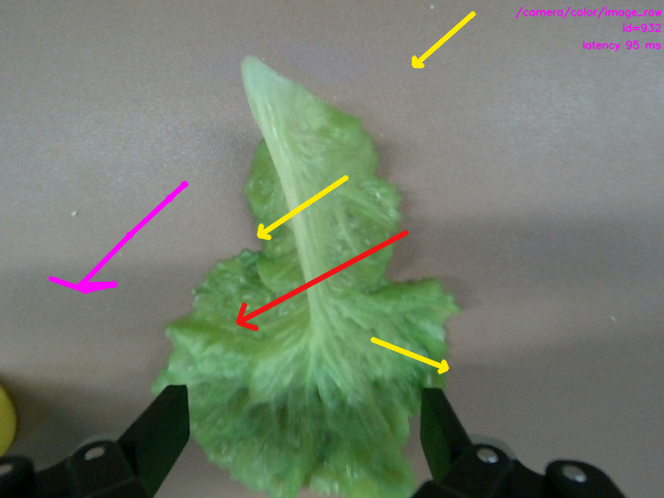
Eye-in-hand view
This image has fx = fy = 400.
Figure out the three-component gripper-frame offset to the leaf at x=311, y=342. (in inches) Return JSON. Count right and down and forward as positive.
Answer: {"right_in": 0.1, "down_in": -1.1, "forward_in": -0.5}
